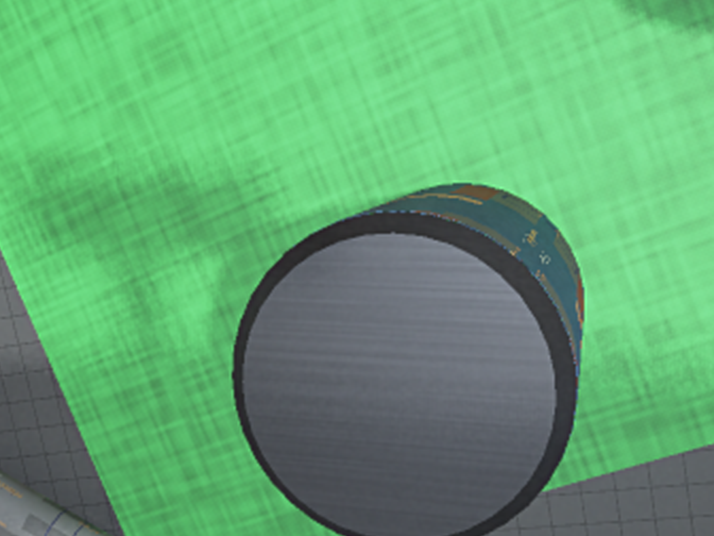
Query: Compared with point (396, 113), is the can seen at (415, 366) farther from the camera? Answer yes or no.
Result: No
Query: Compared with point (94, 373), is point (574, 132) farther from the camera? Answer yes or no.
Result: No
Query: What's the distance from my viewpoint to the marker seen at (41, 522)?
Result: 13.3 inches
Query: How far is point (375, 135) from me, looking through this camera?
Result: 12.1 inches
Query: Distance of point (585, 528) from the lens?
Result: 12.3 inches
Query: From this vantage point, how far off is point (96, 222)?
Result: 13.2 inches
